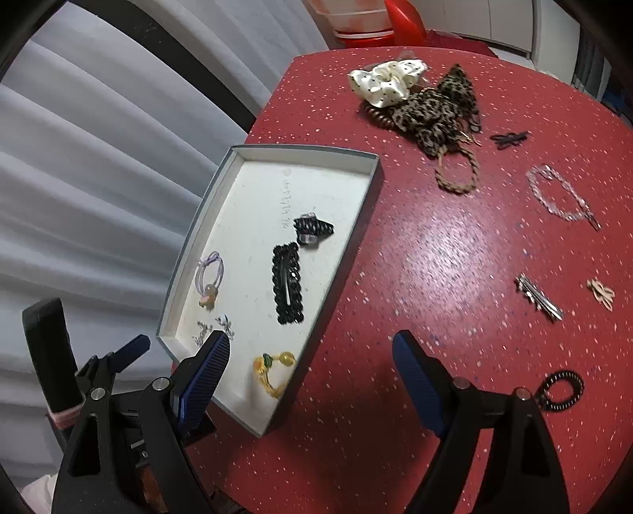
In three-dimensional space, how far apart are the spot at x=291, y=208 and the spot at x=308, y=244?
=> 0.049 m.
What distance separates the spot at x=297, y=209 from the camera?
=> 0.258 m.
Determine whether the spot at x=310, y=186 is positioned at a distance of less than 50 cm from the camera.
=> Yes.
